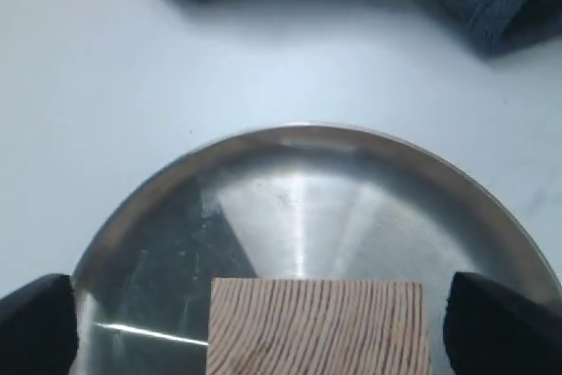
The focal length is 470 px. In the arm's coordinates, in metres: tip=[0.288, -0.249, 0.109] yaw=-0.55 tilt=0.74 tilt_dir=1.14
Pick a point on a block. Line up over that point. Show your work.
Block: pixel (319, 366)
Spot straight below the gripper: (276, 343)
Error right in the image ≈ 0.016 m
Error up in the image ≈ -0.008 m
Image right, in the arm's axes = (cos(yaw), sin(yaw)) = (cos(-0.55), sin(-0.55)) = (0.853, -0.523)
Image up, in the arm's axes = (-sin(yaw), cos(yaw)) = (0.523, 0.853)
Move = error right · image right + error up · image up = 0.016 · (0.853, -0.523) + (-0.008) · (0.523, 0.853) = (0.009, -0.015) m
Goal = tip + move = (0.288, -0.249) + (0.009, -0.015) = (0.297, -0.264) m
Distance to move = √(0.009² + (-0.015)²) = 0.017 m
Lined up before the move (within 0.02 m)? 0.017 < 0.02, so yes
